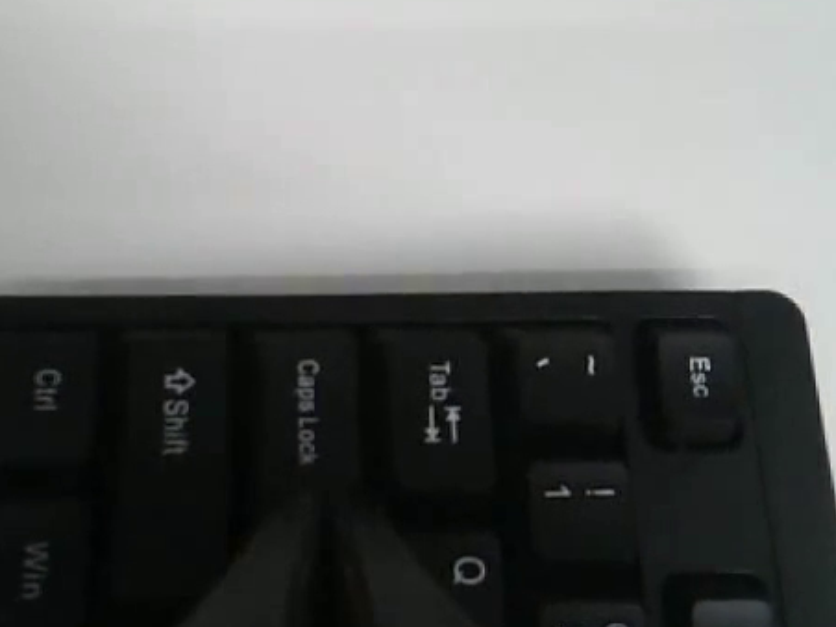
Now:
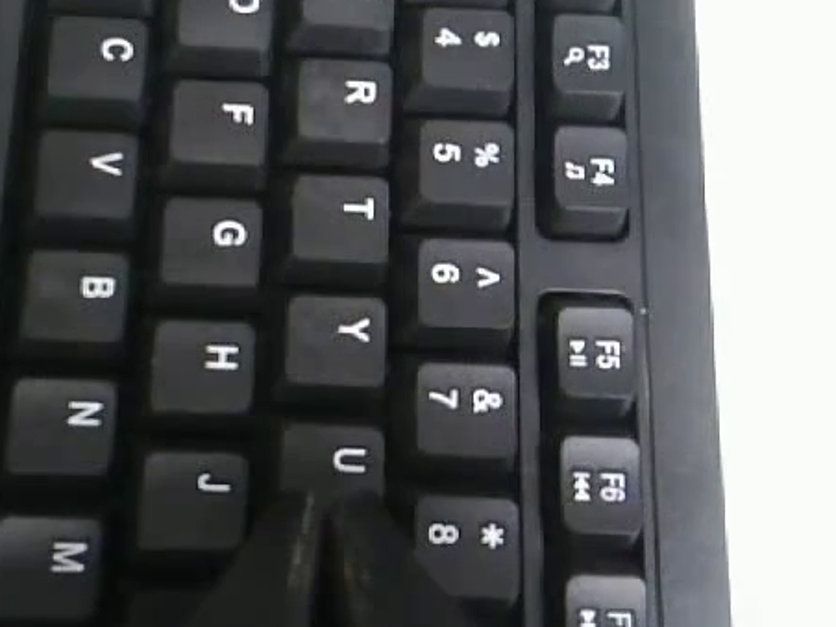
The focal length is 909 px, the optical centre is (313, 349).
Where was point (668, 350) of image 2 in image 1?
out of view
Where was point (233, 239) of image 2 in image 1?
out of view
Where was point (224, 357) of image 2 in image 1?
out of view
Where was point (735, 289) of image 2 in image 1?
out of view
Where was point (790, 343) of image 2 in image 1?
out of view
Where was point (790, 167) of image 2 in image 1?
out of view
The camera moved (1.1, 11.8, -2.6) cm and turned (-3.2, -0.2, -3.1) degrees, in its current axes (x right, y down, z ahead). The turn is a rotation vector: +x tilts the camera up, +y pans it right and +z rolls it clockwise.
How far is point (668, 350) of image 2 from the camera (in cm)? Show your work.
Match in image 1: out of view, so can't triangulate
Depth by eye ≈ 13.6 cm
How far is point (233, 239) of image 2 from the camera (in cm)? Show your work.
Match in image 1: out of view, so can't triangulate
Depth by eye ≈ 13.4 cm
